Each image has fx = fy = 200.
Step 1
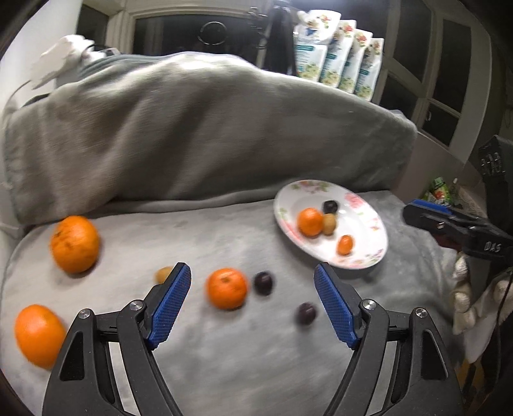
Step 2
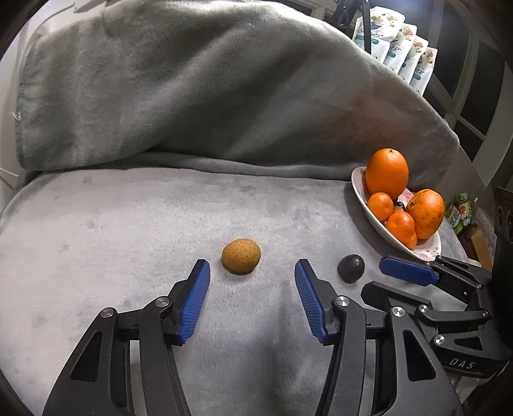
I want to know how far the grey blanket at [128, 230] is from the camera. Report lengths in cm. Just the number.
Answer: 14.1
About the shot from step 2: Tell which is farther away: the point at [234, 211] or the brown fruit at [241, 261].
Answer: point at [234, 211]
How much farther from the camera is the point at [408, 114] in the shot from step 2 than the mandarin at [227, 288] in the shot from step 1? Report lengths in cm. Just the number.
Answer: 4.1
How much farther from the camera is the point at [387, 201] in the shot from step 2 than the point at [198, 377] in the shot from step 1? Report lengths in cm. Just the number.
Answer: 8.3
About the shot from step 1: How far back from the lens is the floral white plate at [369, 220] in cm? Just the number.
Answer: 28.2
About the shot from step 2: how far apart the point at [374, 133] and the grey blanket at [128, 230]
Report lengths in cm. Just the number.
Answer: 31.9
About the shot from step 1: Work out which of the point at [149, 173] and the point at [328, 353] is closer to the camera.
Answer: point at [328, 353]
